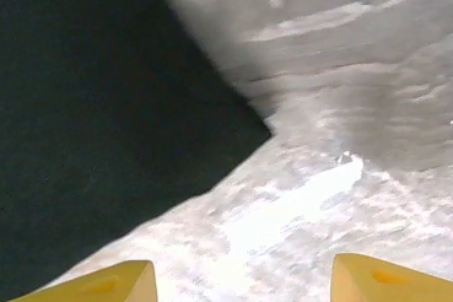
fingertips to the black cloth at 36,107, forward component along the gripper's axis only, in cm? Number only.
3.9
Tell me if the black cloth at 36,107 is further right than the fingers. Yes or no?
no
